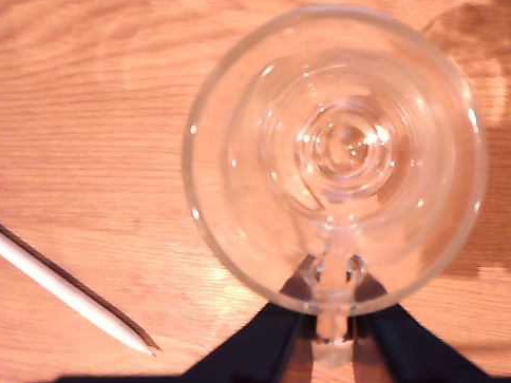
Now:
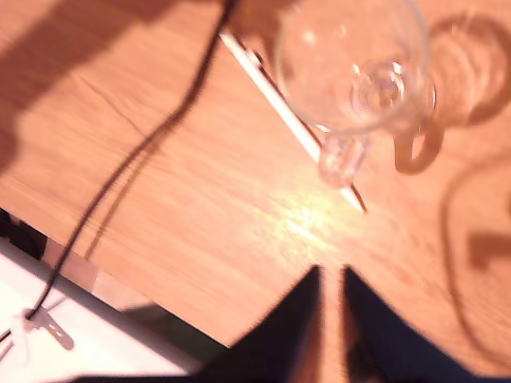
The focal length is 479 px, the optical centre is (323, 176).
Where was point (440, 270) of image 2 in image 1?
out of view
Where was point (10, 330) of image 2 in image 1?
out of view
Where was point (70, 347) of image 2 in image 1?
out of view
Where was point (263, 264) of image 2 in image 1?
out of view
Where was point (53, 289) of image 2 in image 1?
out of view
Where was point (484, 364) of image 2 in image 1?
out of view
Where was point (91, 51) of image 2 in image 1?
out of view
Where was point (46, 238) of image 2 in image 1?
out of view
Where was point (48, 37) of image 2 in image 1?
out of view
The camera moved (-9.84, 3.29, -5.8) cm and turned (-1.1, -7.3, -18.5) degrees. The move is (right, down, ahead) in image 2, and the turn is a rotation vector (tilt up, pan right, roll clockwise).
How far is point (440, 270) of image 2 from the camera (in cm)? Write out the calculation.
In image 1: out of view, so can't triangulate
Depth by eye: about 29.1 cm
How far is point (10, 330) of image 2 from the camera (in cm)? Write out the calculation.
In image 1: out of view, so can't triangulate
Depth by eye: about 36.7 cm
